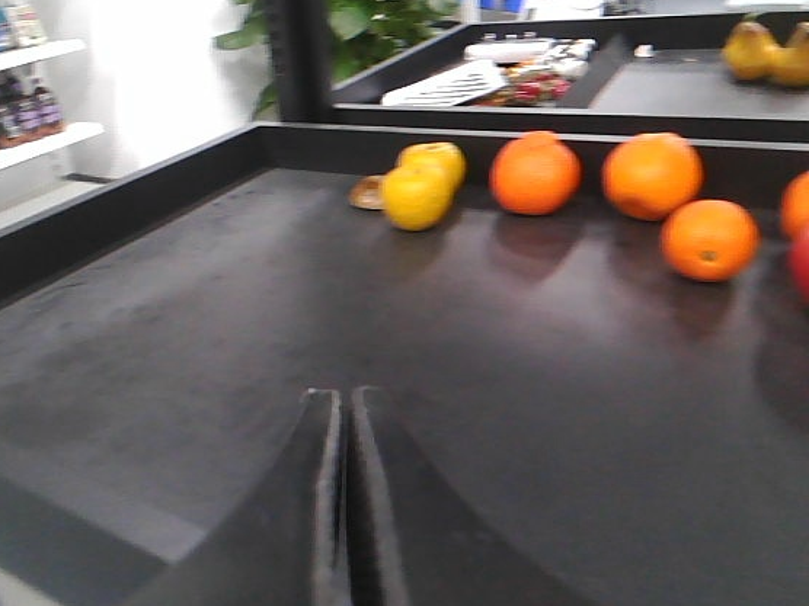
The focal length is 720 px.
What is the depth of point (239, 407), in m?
0.584
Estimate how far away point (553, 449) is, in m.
0.501
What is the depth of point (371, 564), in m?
0.084
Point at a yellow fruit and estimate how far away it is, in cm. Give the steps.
Position in the image: (416, 191)
Edge pixels: (381, 196), (451, 196)
Size in pixels = 451 - 381 = 70 px
Actual size ~ 8.5 cm
Depth = focal length * actual size / size in pixels = 720 * 8.5 / 70 = 87.4 cm
